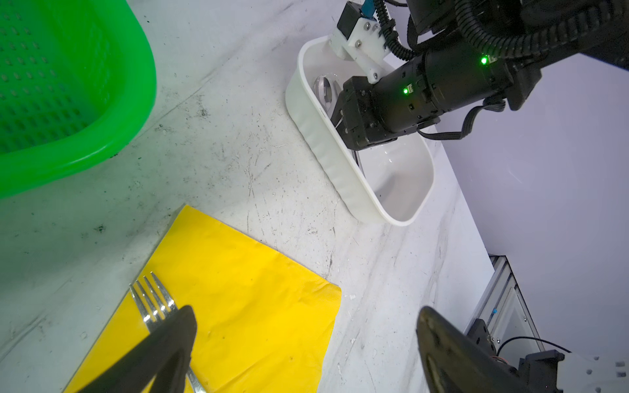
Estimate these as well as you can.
Turning the camera which way, left or right, would succeed in moving the green basket located at [51, 102] toward the centre of the frame? Return JSON. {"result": "left"}
Viewed in portrait after a clockwise quarter-turn, does the green basket located at [51, 102] lie toward the bottom or top? Return JSON. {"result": "top"}
